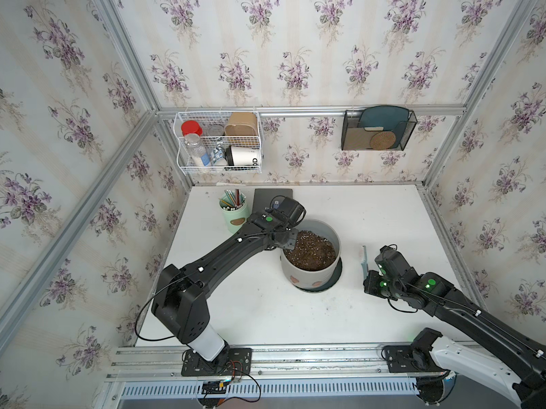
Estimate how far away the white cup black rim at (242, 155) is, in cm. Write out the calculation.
Physical size: about 12.5 cm
Edge pixels: (225, 155), (259, 155)
Size in pixels = 259 - 225 = 34 px
Focal length: about 250 px
Depth = focal length * physical size / size in pixels = 250 * 12.5 / 34 = 91.9 cm
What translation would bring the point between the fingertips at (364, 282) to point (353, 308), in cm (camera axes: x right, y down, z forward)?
-2.8, 10.7, 5.1
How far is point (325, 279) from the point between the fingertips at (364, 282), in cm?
12.7
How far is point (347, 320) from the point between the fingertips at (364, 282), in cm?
15.1
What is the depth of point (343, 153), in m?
1.157
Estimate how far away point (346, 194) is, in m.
1.196
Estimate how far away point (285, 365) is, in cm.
74.6
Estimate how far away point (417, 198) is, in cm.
118.1
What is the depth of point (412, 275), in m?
0.600
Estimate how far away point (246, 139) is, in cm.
94.0
